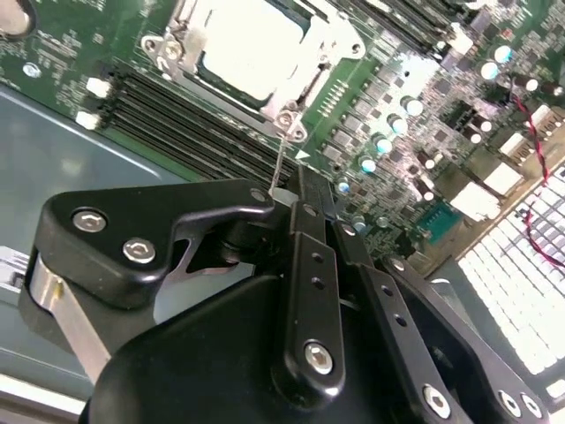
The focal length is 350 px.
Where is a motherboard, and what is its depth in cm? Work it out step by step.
Pixel: (385, 94)
Opposite edges: (86, 128), (558, 128)
Span in pixels = 558 - 86 = 472 px
True span ≈ 25.8 cm
Depth = focal length × true span / span in pixels = 350 × 25.8 / 472 = 19.1 cm
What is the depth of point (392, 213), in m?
0.23
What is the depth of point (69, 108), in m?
0.20
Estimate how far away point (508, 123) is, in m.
0.20
